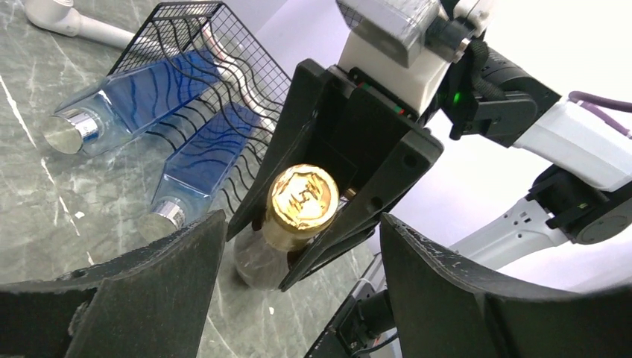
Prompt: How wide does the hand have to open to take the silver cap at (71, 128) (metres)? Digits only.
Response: 0.041

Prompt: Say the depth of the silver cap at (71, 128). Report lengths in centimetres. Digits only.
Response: 26.3

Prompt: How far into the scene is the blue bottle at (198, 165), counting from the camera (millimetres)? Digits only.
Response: 338

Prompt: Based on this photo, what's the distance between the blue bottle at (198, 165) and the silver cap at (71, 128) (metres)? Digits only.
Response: 0.112

